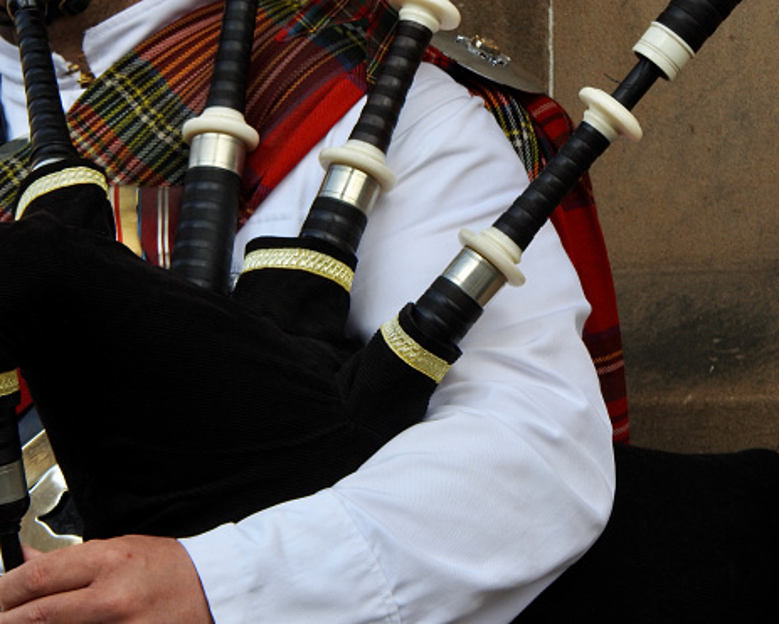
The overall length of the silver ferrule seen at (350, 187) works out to 0.04 m.
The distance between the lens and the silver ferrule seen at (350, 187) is 1.38 m.
